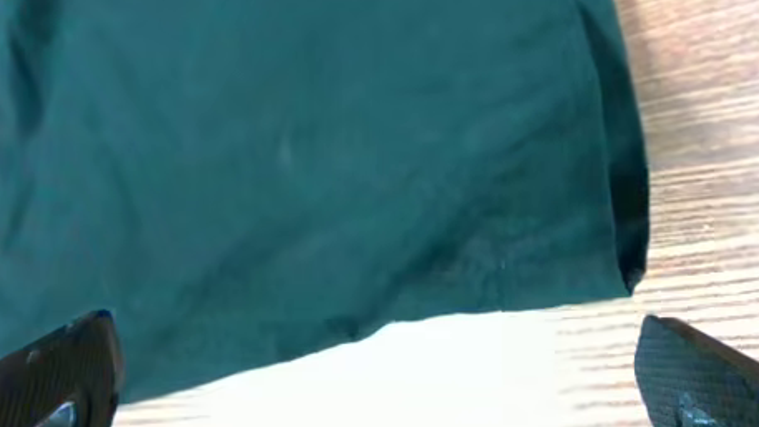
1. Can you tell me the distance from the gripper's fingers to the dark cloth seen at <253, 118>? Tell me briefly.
From the fingertips, the distance to the dark cloth seen at <253, 118> comes to 16.4 cm.
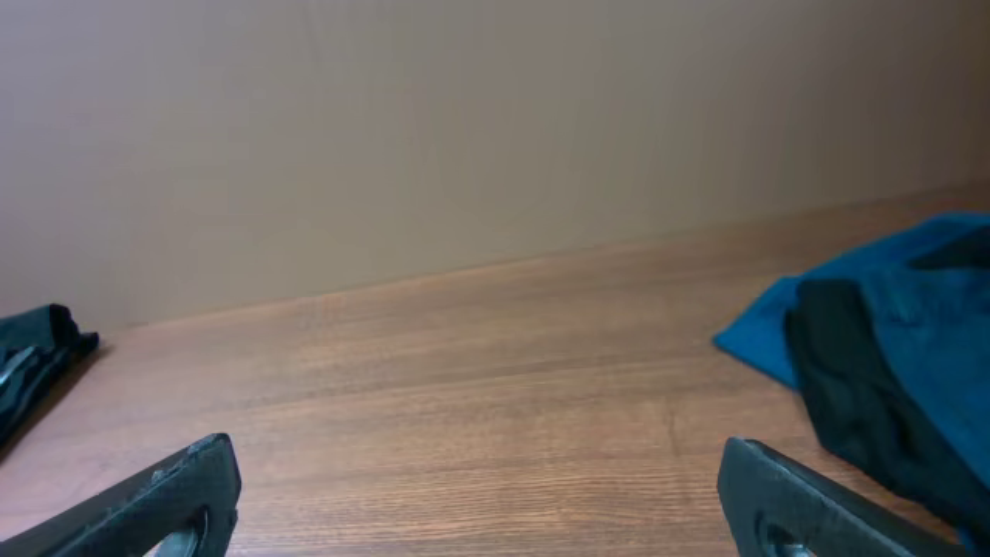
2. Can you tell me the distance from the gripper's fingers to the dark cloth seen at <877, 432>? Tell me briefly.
From the fingertips, the distance to the dark cloth seen at <877, 432> comes to 29.2 cm.
